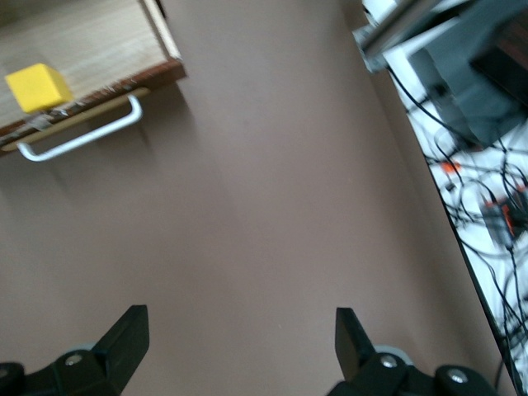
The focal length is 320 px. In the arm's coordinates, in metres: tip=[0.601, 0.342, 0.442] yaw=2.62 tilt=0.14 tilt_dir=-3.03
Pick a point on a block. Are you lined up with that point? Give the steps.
Block: at (38, 87)
Where the gripper would land: (231, 223)
Offset right in the picture ≈ -0.243 m
Offset up in the picture ≈ 0.197 m
Picture right, in the arm's axes = (cos(yaw), sin(yaw)) = (cos(2.62), sin(2.62)) = (-0.867, 0.498)
Picture up, in the arm's axes = (-sin(yaw), cos(yaw)) = (-0.498, -0.867)
Move = offset right × picture right + offset up × picture up = -0.243 × (-0.867, 0.498) + 0.197 × (-0.498, -0.867) = (0.113, -0.292) m
Target = tip + move = (0.601, 0.342) + (0.113, -0.292) = (0.714, 0.050) m
Length of the move = √(0.113² + (-0.292)²) = 0.313 m
Lined up (within 0.02 m)? 0.313 ≥ 0.02, so no
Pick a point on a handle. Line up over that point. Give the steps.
Handle: at (78, 141)
Where the gripper would land: (231, 223)
Offset right in the picture ≈ -0.208 m
Offset up in the picture ≈ 0.133 m
Picture right, in the arm's axes = (cos(yaw), sin(yaw)) = (cos(2.62), sin(2.62)) = (-0.867, 0.498)
Picture up, in the arm's axes = (-sin(yaw), cos(yaw)) = (-0.498, -0.867)
Move = offset right × picture right + offset up × picture up = -0.208 × (-0.867, 0.498) + 0.133 × (-0.498, -0.867) = (0.114, -0.219) m
Target = tip + move = (0.601, 0.342) + (0.114, -0.219) = (0.715, 0.123) m
Length of the move = √(0.114² + (-0.219)²) = 0.247 m
Lined up before the move (within 0.02 m)? 0.247 ≥ 0.02, so no
